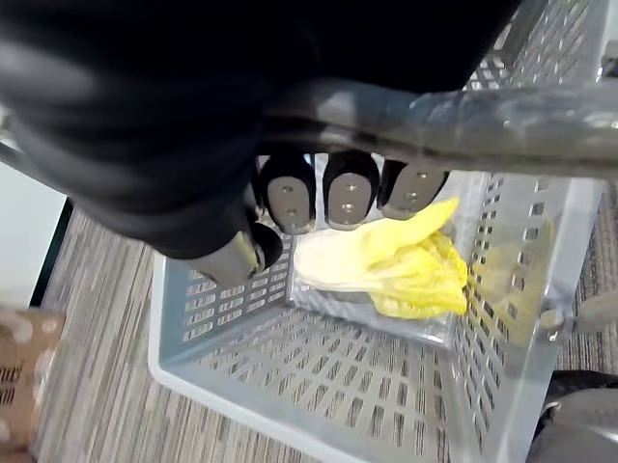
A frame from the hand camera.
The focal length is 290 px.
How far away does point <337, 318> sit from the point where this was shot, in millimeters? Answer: approximately 365 mm
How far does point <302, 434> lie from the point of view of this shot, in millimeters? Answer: approximately 202 mm
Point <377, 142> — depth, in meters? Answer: approximately 0.067 m
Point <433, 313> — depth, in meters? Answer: approximately 0.303 m
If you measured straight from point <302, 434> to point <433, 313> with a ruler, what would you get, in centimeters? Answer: approximately 18.0 cm
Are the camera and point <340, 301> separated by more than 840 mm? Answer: no
